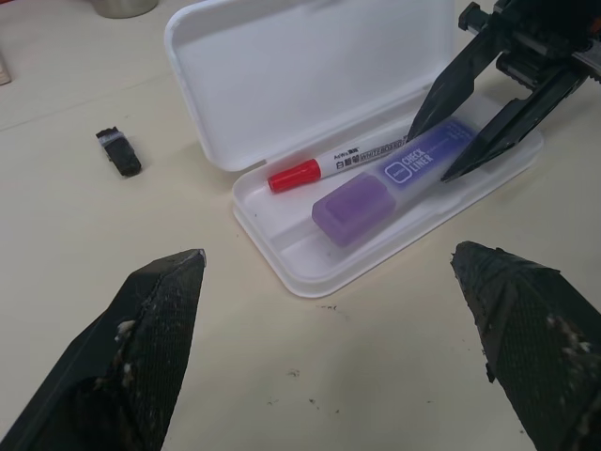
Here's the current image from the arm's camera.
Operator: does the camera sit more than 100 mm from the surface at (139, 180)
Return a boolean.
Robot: True
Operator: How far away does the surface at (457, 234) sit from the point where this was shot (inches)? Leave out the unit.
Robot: 8.4
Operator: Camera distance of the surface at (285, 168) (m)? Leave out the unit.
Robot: 0.234
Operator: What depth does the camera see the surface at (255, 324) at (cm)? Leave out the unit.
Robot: 18.4
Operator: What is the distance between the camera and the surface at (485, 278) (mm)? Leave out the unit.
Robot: 87
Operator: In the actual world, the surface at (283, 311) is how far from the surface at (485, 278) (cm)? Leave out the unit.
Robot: 11.8
